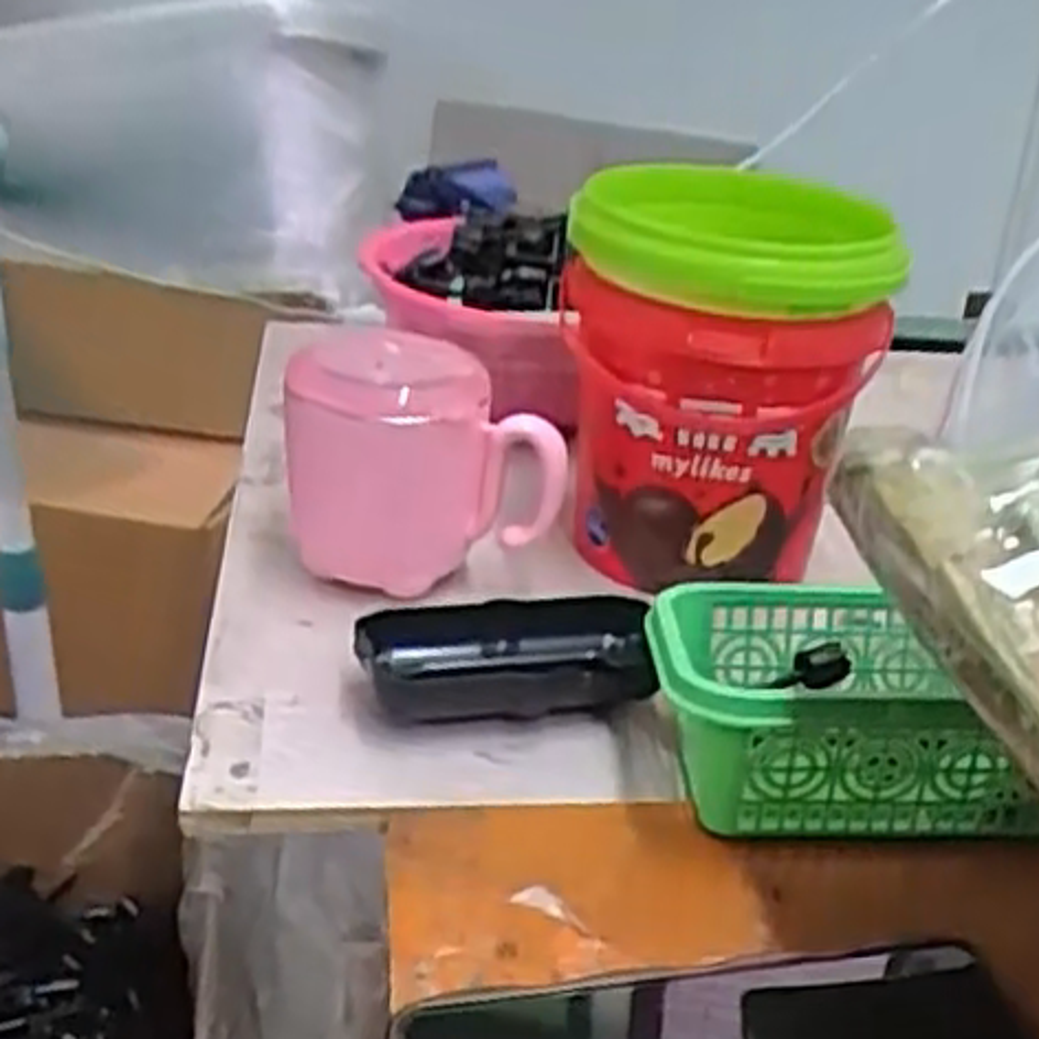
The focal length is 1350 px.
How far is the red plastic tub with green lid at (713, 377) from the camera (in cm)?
57.6
